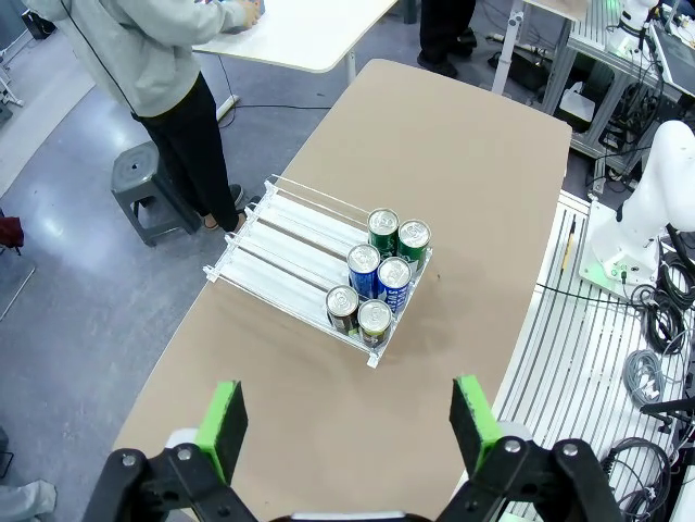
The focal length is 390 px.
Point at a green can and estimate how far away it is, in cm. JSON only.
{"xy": [382, 222], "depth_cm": 63.0}
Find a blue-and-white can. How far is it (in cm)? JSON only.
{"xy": [394, 271], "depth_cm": 59.3}
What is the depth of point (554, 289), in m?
0.849
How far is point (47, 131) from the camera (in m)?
2.427
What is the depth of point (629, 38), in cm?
111.5
